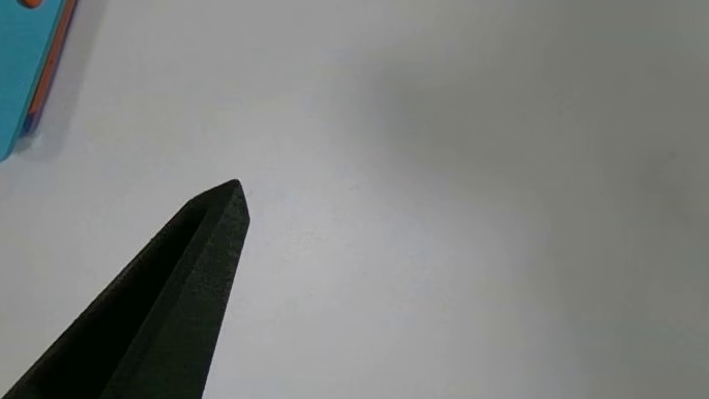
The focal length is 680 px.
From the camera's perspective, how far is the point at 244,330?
10.33 inches

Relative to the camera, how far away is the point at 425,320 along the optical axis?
25.7 centimetres

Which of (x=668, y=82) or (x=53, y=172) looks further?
(x=53, y=172)

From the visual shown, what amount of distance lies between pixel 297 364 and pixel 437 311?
0.188ft

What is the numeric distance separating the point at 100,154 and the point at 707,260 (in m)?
0.231

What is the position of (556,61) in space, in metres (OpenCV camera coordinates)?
(0.074, -0.051, 0.242)

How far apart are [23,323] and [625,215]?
230 mm

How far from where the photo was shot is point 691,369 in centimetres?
25.1

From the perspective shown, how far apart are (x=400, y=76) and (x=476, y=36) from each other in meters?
0.031

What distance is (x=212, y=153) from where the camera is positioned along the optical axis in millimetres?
255

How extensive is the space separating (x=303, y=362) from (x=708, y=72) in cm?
18.9

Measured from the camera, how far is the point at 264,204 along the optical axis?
0.256m

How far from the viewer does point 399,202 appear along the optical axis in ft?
0.826

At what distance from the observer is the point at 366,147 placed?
0.250 meters

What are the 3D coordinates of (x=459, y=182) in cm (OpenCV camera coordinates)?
(3.9, -0.6, 24.9)

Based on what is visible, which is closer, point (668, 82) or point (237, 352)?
point (668, 82)

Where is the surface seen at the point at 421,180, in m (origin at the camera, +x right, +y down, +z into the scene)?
(0.025, -0.007, 0.250)

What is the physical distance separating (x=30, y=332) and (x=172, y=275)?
0.635 ft

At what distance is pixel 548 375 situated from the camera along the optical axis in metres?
0.256

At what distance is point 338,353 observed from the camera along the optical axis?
0.261 m

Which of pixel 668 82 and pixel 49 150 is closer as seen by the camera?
pixel 668 82
